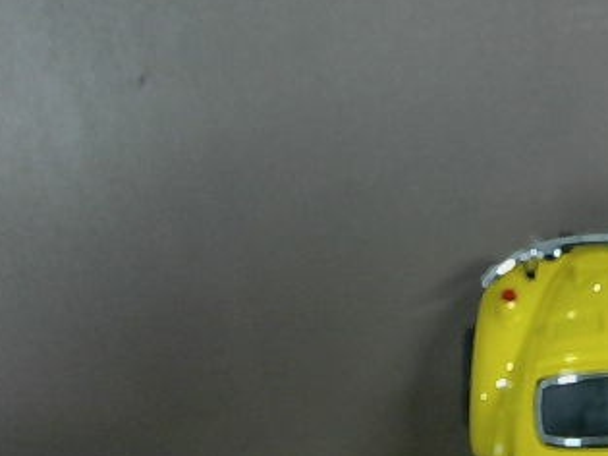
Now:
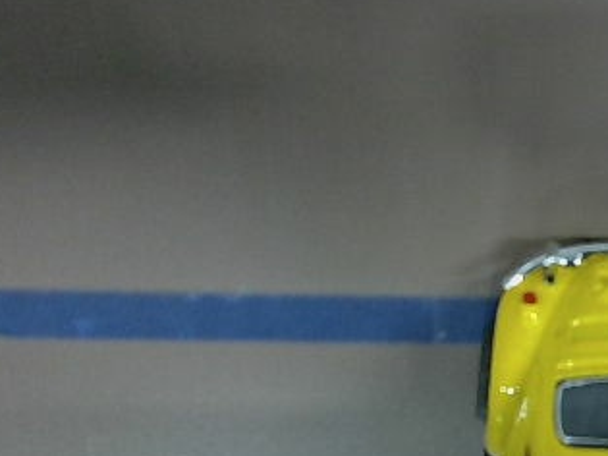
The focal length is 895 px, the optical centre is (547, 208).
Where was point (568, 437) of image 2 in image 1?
moved
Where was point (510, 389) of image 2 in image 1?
moved
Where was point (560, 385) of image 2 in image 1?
moved
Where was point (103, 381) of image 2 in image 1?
out of view
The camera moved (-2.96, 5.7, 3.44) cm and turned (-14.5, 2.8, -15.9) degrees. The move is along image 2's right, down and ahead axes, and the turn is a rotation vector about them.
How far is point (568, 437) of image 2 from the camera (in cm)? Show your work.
In image 1: it moved, so can't triangulate
Depth by eye ≈ 13.6 cm
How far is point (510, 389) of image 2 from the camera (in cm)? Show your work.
In image 1: it moved, so can't triangulate
Depth by eye ≈ 14.9 cm
